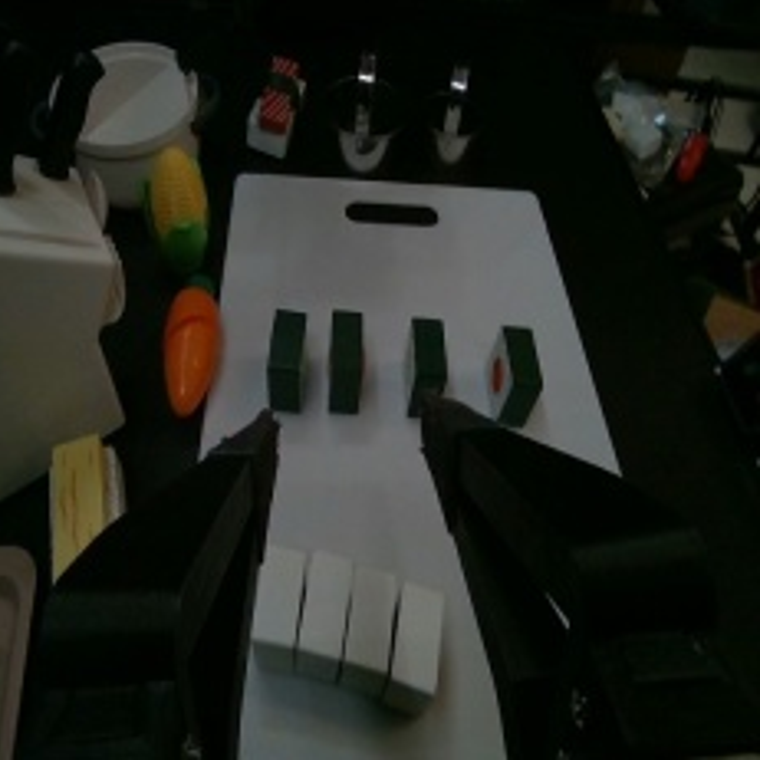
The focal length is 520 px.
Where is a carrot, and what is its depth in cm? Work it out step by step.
Position in the image: (195, 327)
Edges: (166, 347), (218, 347)
Apparent size = 218 - 166 = 52 px
Physical size ~ 3.4 cm
Distance from the camera = focal length * physical size / apparent size = 520 * 3.4 / 52 = 34.0 cm
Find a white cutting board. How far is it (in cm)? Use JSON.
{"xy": [360, 488], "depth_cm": 32.9}
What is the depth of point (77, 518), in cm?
26.9
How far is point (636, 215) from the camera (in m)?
0.475
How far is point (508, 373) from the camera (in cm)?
33.3
